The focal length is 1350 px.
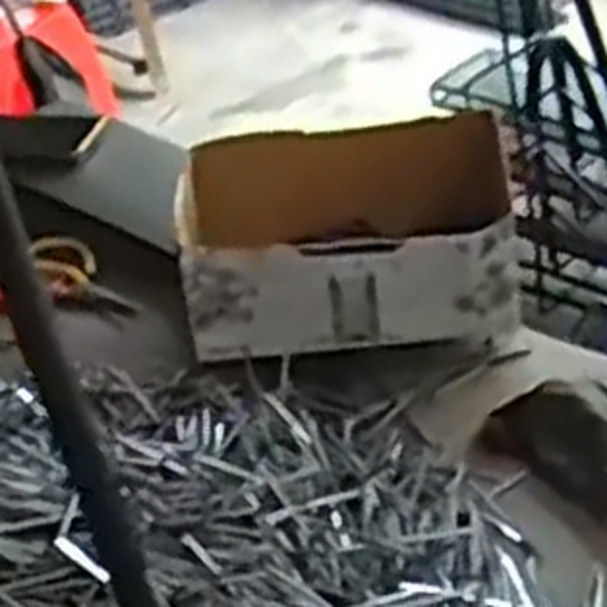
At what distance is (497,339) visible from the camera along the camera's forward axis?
114.1 centimetres

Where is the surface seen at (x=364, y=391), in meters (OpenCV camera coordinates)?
(0.050, 0.072, 1.108)

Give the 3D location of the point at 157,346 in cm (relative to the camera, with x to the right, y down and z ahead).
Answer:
(-12.6, 3.9, 119.0)

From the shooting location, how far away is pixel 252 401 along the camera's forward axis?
1023mm

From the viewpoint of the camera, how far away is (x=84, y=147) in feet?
4.670

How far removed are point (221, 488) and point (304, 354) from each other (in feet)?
0.753

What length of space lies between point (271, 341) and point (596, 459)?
0.957 feet

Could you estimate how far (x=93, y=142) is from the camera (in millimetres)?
1434

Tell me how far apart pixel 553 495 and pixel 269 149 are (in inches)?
16.60

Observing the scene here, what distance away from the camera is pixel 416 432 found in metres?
1.062

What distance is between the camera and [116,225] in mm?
1356

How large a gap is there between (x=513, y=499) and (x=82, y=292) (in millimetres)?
509

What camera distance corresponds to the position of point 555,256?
2.016m

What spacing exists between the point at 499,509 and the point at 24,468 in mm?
328

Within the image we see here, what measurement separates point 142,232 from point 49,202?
9.9 cm

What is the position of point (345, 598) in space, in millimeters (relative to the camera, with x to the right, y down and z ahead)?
(26, 186, 841)

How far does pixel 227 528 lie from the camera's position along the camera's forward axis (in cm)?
85.8

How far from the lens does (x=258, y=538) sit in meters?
0.856
